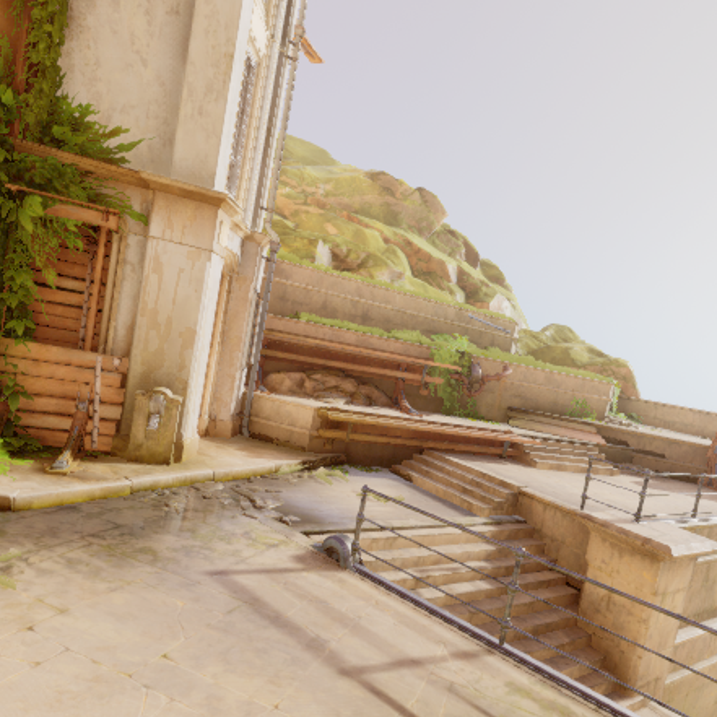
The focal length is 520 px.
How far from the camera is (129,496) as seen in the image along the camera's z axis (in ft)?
24.1

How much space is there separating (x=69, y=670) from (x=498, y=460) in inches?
426

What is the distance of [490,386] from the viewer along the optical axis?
52.9 ft

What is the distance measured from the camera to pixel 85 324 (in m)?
8.76

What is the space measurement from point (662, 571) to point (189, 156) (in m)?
9.78

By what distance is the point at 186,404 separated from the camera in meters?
8.99

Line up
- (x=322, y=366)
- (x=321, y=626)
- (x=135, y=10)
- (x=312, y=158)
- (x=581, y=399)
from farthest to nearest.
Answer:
(x=312, y=158), (x=581, y=399), (x=322, y=366), (x=135, y=10), (x=321, y=626)

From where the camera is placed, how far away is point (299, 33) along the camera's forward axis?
1193 centimetres

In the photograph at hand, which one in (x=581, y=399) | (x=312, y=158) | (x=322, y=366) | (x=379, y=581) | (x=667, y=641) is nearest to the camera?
(x=379, y=581)

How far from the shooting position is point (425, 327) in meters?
17.0

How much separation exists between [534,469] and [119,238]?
10.2 meters

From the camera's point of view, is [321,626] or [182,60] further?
[182,60]

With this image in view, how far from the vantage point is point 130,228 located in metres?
8.72

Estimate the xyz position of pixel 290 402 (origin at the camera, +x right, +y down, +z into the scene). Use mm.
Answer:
(-1506, 1038, 11841)

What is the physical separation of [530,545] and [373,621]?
5132mm

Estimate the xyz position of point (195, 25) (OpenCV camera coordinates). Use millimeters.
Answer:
(-2528, -5220, 8860)

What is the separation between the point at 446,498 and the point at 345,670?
6.49 m

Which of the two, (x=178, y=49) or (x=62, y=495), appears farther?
(x=178, y=49)

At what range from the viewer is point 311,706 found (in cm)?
361

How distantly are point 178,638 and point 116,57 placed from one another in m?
8.56

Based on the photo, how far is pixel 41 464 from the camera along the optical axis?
7681mm

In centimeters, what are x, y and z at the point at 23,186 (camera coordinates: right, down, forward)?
(-488, -248, 819)

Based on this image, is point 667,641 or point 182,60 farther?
point 182,60
